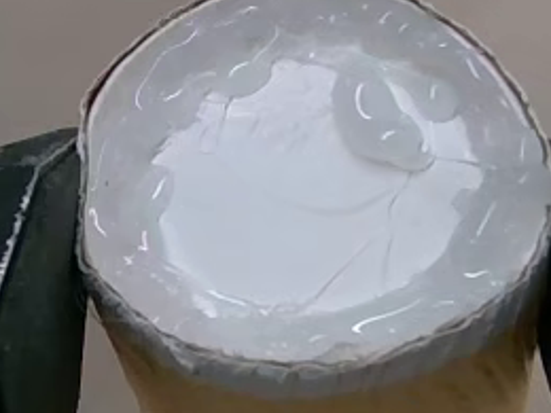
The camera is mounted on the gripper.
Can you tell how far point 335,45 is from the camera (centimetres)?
10.0 cm
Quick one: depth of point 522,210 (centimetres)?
8.4 cm
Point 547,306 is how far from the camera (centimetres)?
9.5 cm
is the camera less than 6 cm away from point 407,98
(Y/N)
N
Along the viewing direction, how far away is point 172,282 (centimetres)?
8.2 cm
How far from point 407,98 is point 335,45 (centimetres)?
1.2 cm
